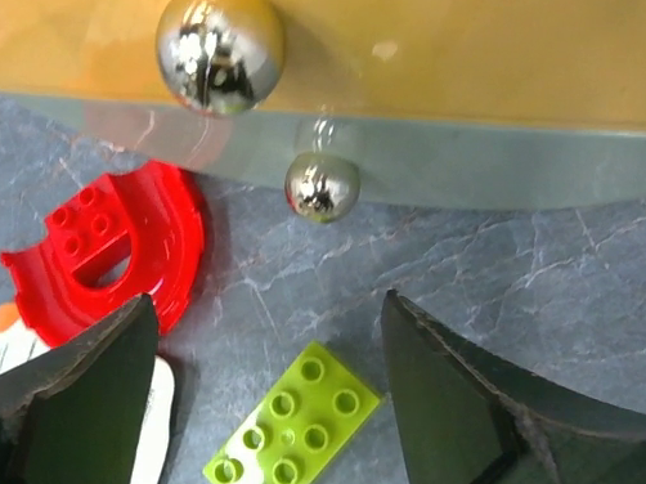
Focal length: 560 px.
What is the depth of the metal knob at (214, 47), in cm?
9.3
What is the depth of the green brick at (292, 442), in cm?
19.3
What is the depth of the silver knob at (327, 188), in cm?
16.4
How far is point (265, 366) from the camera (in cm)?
22.2
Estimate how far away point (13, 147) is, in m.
0.294
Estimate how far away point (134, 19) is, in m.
0.109
